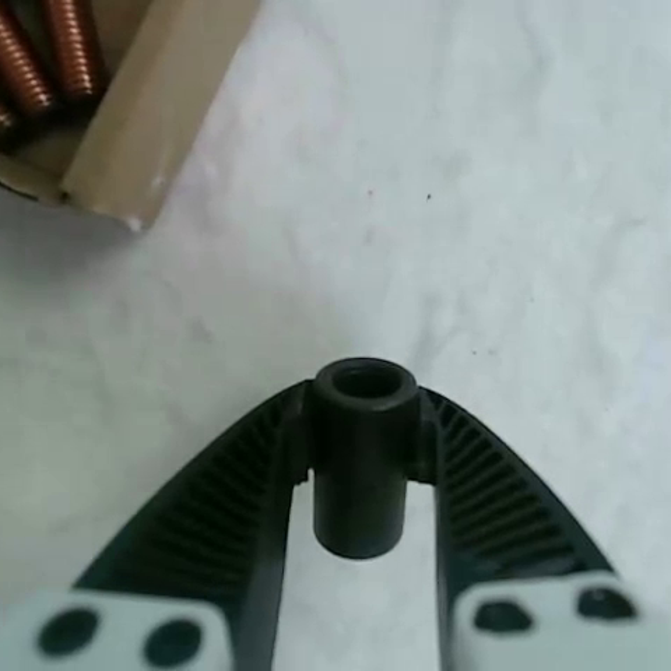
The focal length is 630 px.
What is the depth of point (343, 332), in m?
0.155
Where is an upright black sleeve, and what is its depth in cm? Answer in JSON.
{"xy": [362, 475], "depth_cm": 12.3}
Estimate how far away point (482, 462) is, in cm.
11.0
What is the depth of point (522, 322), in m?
0.159
